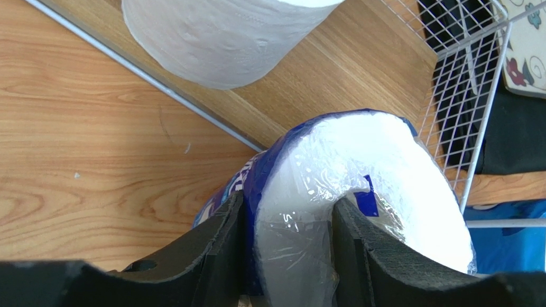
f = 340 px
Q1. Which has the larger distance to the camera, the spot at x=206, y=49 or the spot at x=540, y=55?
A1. The spot at x=540, y=55

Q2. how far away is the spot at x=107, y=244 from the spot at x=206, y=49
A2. Approx. 12.2 cm

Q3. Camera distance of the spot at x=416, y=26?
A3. Approx. 34.7 cm

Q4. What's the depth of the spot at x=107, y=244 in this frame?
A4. Approx. 19.6 cm

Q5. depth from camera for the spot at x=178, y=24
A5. Approx. 17.4 cm

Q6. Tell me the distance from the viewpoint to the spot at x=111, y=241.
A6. Approx. 19.8 cm

